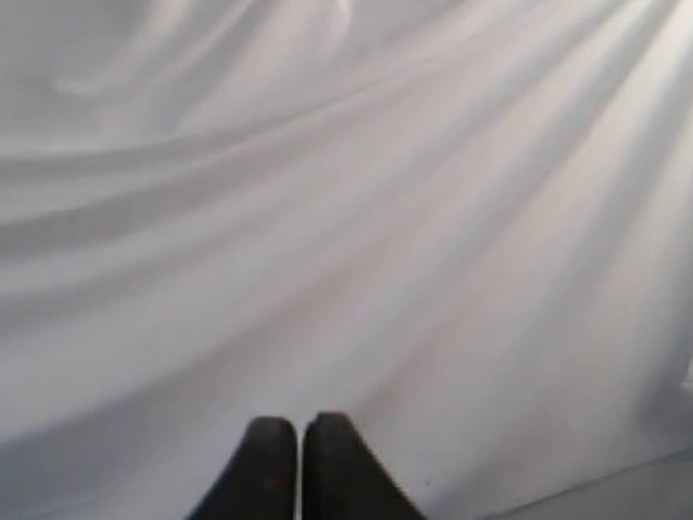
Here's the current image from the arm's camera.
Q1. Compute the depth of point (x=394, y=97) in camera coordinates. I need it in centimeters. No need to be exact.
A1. Depth: 123 centimeters.

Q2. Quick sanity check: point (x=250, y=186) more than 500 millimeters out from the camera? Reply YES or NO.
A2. YES

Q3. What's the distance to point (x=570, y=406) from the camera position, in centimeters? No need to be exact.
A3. Its depth is about 127 centimeters.

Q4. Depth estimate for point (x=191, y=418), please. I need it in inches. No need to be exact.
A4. Point (x=191, y=418) sits about 47 inches away.

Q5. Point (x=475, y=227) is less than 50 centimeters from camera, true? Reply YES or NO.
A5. NO

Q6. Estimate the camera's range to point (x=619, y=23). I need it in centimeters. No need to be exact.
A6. The camera is 125 centimeters from point (x=619, y=23).

